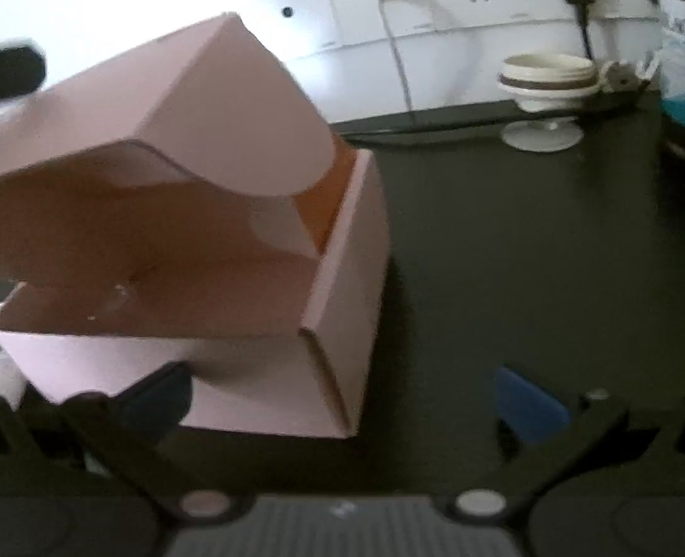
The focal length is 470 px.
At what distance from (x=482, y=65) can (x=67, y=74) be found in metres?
0.47

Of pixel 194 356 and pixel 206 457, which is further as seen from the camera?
pixel 206 457

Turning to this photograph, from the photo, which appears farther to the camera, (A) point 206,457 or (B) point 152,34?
(B) point 152,34

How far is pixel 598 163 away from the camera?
257 mm

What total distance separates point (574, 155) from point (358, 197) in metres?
0.18

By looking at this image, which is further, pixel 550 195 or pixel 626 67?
pixel 626 67

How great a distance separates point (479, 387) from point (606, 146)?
0.21 meters

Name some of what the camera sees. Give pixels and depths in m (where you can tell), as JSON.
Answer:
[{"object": "small stacked dish", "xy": [546, 84], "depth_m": 0.298}, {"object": "pink cardboard box", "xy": [224, 267]}]

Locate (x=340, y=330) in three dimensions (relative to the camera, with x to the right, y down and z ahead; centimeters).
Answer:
(-0.1, 1.6, 14.4)

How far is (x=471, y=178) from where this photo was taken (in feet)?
0.91

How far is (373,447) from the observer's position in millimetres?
157

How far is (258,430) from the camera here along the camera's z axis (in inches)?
6.30

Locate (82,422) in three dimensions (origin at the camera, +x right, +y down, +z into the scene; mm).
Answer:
(-48, 27, 74)

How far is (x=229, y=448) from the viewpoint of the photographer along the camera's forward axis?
16.9cm

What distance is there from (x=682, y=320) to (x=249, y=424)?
0.18 m

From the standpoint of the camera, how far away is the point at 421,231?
0.25m

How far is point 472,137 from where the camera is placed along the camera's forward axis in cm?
32.0

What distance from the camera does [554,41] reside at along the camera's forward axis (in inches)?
13.14
